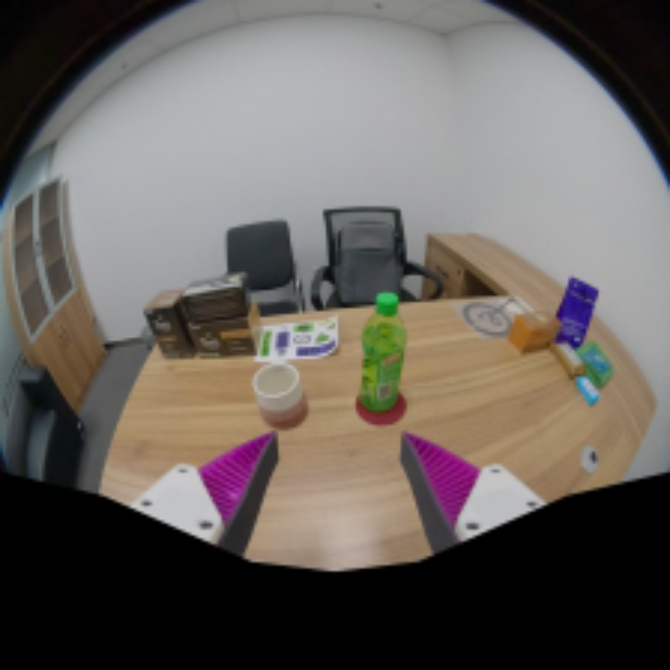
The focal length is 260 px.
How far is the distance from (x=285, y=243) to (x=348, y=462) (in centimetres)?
126.4

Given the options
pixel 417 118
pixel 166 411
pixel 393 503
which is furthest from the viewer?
pixel 417 118

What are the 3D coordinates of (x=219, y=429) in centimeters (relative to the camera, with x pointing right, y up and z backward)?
(-20.4, -16.7, -40.3)

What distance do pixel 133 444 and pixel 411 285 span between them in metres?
1.92

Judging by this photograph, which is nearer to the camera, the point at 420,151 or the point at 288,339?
the point at 288,339

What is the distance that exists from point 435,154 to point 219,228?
1.52 meters

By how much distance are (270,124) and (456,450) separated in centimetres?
175.4

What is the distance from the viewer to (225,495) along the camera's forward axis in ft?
0.27

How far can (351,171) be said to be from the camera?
1.40m

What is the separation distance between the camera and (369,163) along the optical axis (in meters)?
1.37

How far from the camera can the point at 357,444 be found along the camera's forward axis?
0.38m

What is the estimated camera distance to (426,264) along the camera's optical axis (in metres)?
1.47

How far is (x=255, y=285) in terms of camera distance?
141.6 cm

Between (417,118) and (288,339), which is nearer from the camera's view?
(288,339)

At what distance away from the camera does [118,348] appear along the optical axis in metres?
1.94

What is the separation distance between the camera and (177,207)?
135.0cm

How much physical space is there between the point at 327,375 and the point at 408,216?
4.878 feet

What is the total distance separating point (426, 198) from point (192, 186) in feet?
5.10

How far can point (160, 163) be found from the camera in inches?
44.20

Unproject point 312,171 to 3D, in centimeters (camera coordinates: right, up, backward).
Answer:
(-14.8, 98.9, -137.6)

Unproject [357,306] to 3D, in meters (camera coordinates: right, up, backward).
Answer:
(0.099, 0.130, -1.252)

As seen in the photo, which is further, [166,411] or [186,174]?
[186,174]

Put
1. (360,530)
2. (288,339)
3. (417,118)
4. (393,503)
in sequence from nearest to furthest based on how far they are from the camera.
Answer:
(360,530) → (393,503) → (288,339) → (417,118)
